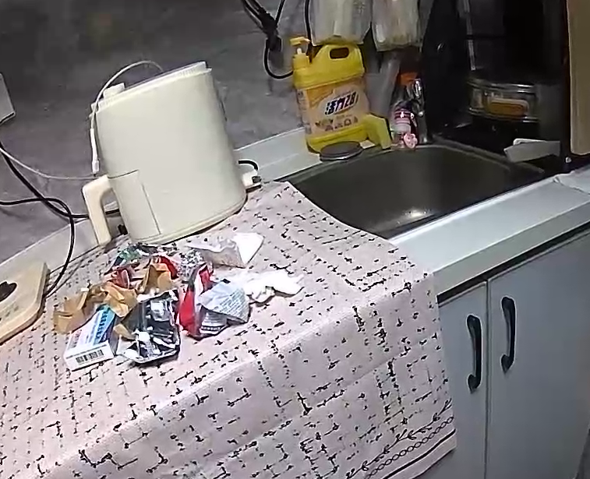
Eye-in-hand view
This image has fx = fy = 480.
Say which is nearer to the lens: the surface at (58,318) or the surface at (119,258).
surface at (58,318)
The surface at (157,55) — depth, in inches? Number only.
33.8
Quick check: how far is the surface at (480,138) from the surface at (421,465), in inches? Number only.
22.7
what is distance of the surface at (92,462) to the camera
I need it in inches. Number only.
15.8
I need to know which is nearer the camera, the surface at (559,350) or the surface at (480,138).
surface at (559,350)
